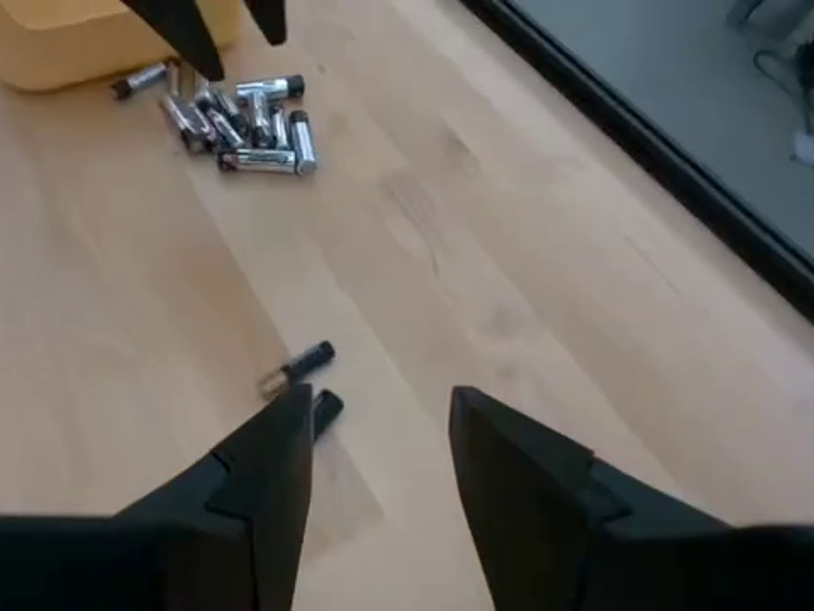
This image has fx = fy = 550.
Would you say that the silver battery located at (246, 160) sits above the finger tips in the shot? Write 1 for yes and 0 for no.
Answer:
1.
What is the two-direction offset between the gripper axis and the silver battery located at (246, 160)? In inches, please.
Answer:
Move the gripper 2.5 in left and 0.9 in up.
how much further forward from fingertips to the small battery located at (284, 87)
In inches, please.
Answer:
Still 12.0 in.
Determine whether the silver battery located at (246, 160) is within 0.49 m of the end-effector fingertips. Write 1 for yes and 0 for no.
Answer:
1
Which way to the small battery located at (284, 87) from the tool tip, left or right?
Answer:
Easy: left.
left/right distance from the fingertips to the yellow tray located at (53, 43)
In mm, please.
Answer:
178 mm left or so.
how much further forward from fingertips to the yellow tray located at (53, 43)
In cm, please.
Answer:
Estimated 26.4 cm.
